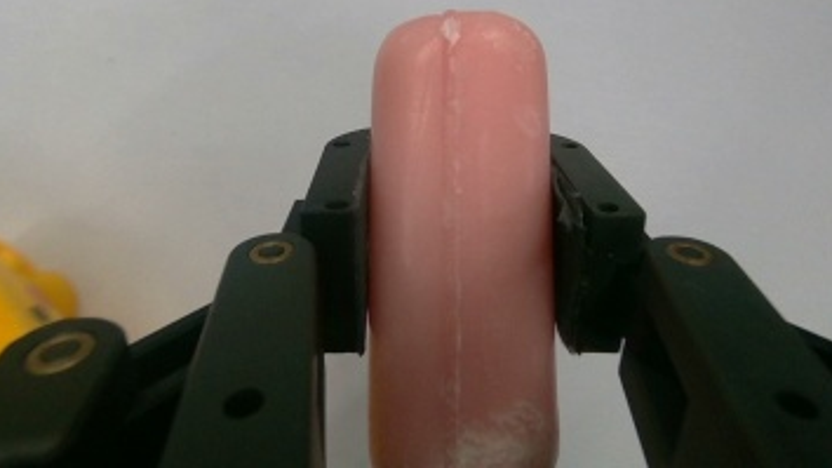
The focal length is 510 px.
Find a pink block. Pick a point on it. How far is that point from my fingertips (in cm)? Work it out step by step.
Where the fingertips would meet: at (441, 163), depth ≈ 10.8 cm
Pink block: at (461, 245), depth ≈ 7.7 cm
Forward = object depth - fingertip depth = 7.7 - 10.8 = -3.1 cm
Right of the fingertips ≈ 0.2 cm
Down from the fingertips ≈ 1.4 cm
Straight-line distance = √(forward² + right² + down²) = √((-3.1)² + 0.2² + 1.4²) = 3.4 cm
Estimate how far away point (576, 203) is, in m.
0.080
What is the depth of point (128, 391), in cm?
6.1
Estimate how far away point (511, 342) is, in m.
0.077
